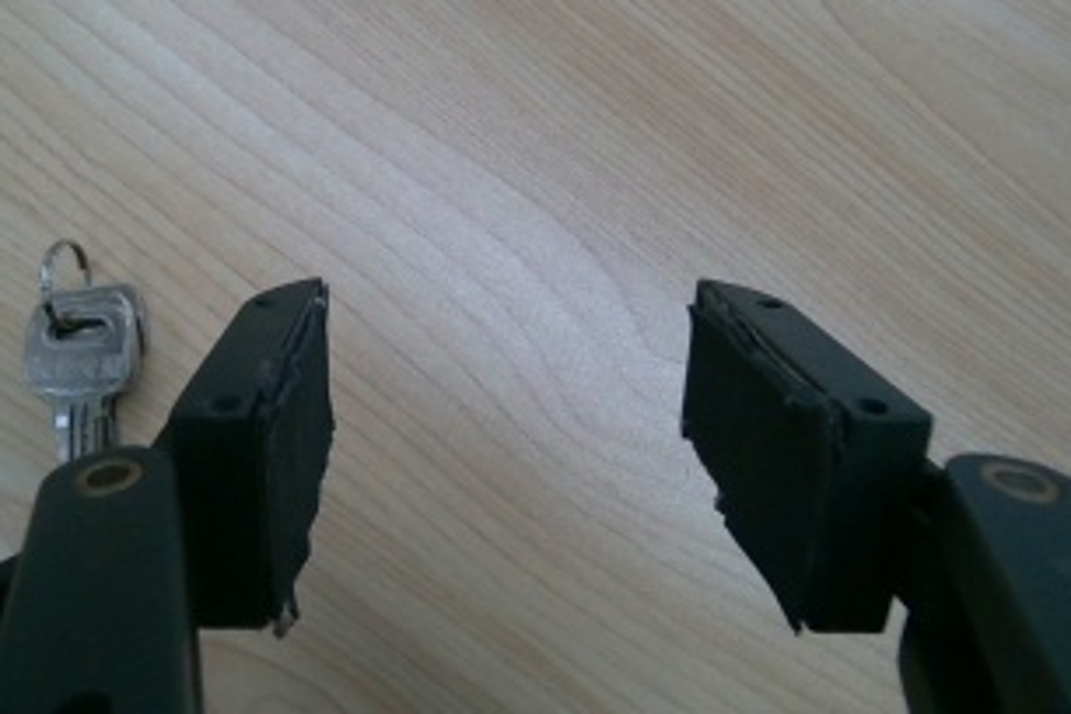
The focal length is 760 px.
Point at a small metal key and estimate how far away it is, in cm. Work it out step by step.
Pixel: (85, 327)
Opposite edges: (24, 341), (137, 366)
Size in pixels = sqrt((137 - 24)**2 + (366 - 341)**2) = 116 px
True size ~ 2.6 cm
Distance from the camera = focal length * true size / size in pixels = 760 * 2.6 / 116 = 17.0 cm
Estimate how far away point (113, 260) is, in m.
0.19
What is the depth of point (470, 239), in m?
0.19
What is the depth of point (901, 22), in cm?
20.4
